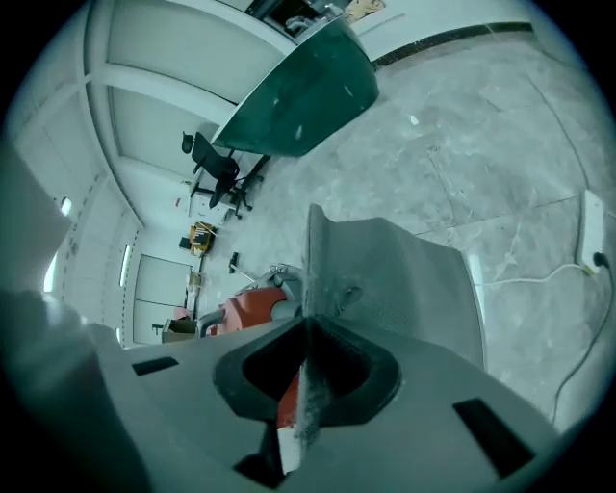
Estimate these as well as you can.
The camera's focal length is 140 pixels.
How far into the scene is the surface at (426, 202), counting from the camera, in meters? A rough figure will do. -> 0.38 meters
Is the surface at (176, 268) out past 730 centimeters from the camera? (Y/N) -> N
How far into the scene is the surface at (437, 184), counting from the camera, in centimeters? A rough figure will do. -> 36 centimeters
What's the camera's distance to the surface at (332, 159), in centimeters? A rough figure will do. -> 78 centimeters
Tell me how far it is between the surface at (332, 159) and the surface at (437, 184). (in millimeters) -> 590 millimeters
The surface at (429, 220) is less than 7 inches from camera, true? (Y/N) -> N
